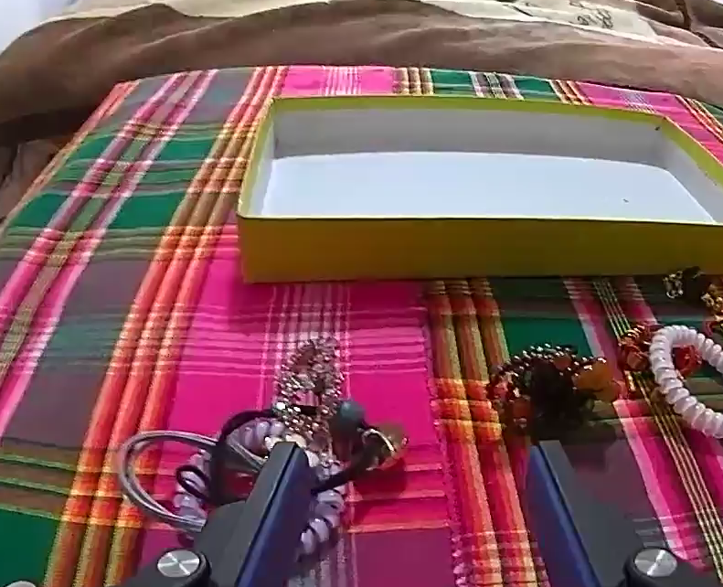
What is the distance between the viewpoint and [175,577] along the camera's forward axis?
0.072m

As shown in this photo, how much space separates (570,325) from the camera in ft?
0.752

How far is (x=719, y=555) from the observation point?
141mm

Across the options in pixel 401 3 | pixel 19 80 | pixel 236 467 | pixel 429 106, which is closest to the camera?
pixel 236 467

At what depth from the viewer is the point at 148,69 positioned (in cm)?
71.6

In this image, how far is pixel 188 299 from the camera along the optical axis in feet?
0.782

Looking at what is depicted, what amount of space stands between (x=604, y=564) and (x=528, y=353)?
113 mm

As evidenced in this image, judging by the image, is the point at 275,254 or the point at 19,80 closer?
the point at 275,254

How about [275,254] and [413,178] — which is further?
[413,178]

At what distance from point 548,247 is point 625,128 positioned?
0.601 feet

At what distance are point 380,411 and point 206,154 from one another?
23.2 cm

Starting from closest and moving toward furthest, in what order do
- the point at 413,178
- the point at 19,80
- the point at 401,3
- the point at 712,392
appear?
the point at 712,392, the point at 413,178, the point at 19,80, the point at 401,3

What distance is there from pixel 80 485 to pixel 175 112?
32.0cm

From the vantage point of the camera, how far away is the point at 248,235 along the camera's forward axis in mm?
230

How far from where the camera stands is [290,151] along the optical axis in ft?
1.142

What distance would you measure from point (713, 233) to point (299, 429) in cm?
21.5

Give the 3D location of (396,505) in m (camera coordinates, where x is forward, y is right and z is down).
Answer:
(0.166, 0.010, 0.066)

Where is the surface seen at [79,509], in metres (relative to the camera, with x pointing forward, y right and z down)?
(0.159, -0.094, 0.069)

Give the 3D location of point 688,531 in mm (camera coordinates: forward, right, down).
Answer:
(151, 106, 79)

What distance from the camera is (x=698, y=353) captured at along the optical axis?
0.666 feet

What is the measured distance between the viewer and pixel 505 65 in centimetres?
77.6

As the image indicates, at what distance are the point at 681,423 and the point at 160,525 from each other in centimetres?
19.0
